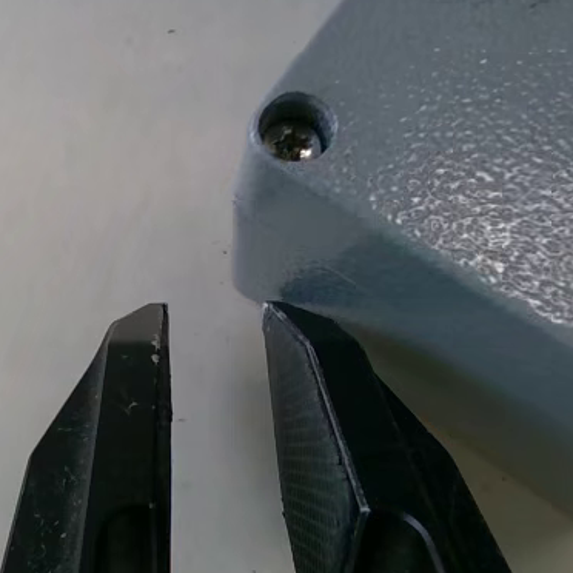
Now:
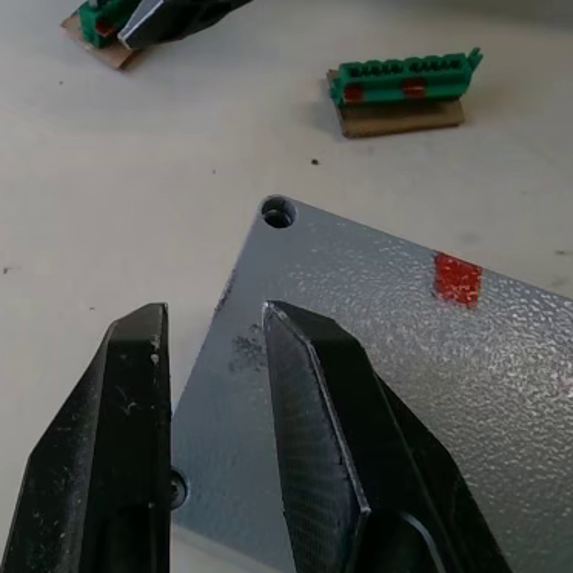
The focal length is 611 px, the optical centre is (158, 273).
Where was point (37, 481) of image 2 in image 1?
on the gripper
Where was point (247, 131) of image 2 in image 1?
out of view
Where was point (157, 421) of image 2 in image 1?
on the gripper
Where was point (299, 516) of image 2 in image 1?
on the gripper
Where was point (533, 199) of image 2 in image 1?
out of view
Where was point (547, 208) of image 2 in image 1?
out of view
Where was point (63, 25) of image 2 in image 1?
out of view
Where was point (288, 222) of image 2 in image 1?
moved
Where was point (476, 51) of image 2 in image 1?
out of view
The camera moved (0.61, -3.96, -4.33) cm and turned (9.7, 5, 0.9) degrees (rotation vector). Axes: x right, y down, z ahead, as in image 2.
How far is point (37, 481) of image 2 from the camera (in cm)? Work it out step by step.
In image 1: it moves with the camera, so can't triangulate
Depth by eye: about 6.5 cm
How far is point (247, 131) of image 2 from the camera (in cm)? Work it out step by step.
In image 1: out of view, so can't triangulate
Depth by eye: about 21.2 cm
